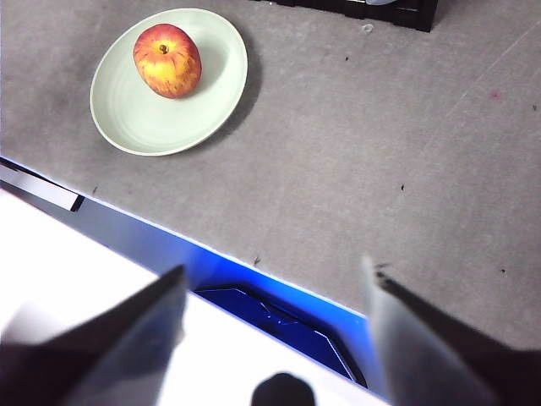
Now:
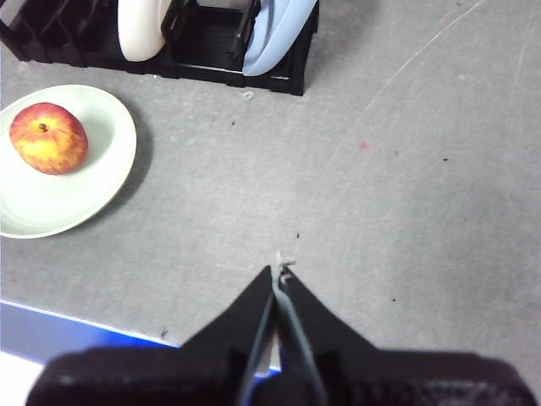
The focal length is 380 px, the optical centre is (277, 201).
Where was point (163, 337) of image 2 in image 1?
[256, 264]
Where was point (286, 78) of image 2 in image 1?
[415, 10]
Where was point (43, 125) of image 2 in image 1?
[163, 47]
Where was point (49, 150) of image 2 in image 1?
[167, 72]
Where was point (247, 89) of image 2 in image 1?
[366, 21]
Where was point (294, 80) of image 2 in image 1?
[423, 13]
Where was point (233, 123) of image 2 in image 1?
[347, 58]
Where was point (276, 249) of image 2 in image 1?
[377, 198]
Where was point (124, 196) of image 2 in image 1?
[231, 126]
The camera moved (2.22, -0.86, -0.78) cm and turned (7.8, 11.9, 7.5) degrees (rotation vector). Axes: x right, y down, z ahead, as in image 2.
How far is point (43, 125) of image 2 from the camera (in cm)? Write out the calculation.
Same point in image 1: (163, 47)
Lens distortion: small
Corrected for the turn = (163, 47) rotated by (-7.8, -11.9, -7.5) degrees = (60, 115)
Parallax in x = 60 - 43 = 17 px
Pixels from centre = 60 - 277 = -217 px
Depth = (focal length * move right - pixels from centre * move ahead) / parallax = (380 * 2.22 - (-217) * (-0.78)) / 17 = (843.6 - 169.26) / 17 = 674.34 / 17 = 39.7 cm
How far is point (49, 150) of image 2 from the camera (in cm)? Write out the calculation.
Same point in image 1: (167, 72)
Lens distortion: small
Corrected for the turn = (167, 72) rotated by (-7.8, -11.9, -7.5) degrees = (66, 140)
Parallax in x = 66 - 49 = 17 px
Pixels from centre = 66 - 277 = -211 px
Depth = (focal length * move right - pixels from centre * move ahead) / parallax = (380 * 2.22 - (-211) * (-0.78)) / 17 = (843.6 - 164.58) / 17 = 679.02 / 17 = 39.9 cm
